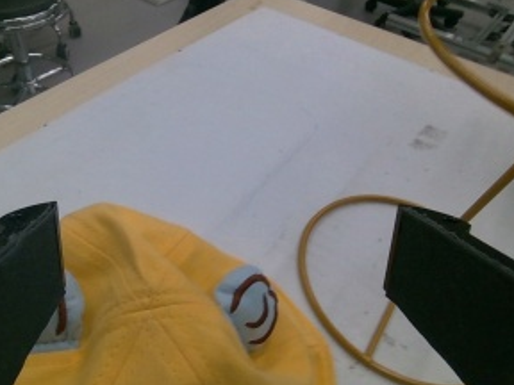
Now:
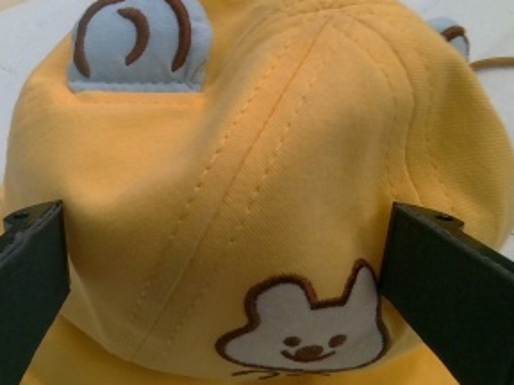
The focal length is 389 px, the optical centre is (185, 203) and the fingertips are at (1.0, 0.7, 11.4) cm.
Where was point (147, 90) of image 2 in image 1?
[40, 350]
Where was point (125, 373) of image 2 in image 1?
out of view
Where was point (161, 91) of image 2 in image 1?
[50, 351]
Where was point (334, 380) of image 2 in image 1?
out of view
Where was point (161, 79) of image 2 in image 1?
[49, 341]
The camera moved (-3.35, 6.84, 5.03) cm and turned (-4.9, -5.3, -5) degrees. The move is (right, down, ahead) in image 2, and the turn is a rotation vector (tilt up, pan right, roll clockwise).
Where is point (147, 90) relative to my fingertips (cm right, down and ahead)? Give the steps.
Match in image 1: (40, 350)
Lens distortion: small
With the camera's turn undone = (40, 350) rotated by (4.9, 5.3, 5) degrees = (73, 299)
Disparity in y = 299 - 90 = 209 px
Pixels from centre = 299 - 203 = 96 px
Depth = (focal length * move down - pixels from centre * move ahead) / disparity = (389 * 6.84 - 96 * 5.03) / 209 = (2660.76 - 482.88) / 209 = 2177.88 / 209 = 10.4 cm
Right of the camera = (x - centre x) * depth / focal length = (147 - 185) * 10.4 / 389 = -1.0 cm
Down from the camera = (y - centre y) * depth / focal length = (90 - 203) * 10.4 / 389 = -3.0 cm
Offset = (right, down, depth) - fingertips = (-1.0, -3.0, 10.4) - (1.0, 0.7, 11.4) = (-2.0, -3.7, -1.0) cm
Would closing now pinch that exact spot? no
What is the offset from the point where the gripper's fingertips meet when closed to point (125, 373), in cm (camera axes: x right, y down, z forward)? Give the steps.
Match in image 1: out of view, so can't triangulate
Estimated depth ~ 12.5 cm
Right of the camera = (x - centre x) * depth / focal length = (125 - 185) * 12.5 / 389 = -1.9 cm
Down from the camera = (y - centre y) * depth / focal length = (373 - 203) * 12.5 / 389 = 5.5 cm
Offset = (right, down, depth) - fingertips = (-1.9, 5.5, 12.5) - (1.0, 0.7, 11.4) = (-2.9, 4.8, 1.1) cm
Would closing now pinch that exact spot? no
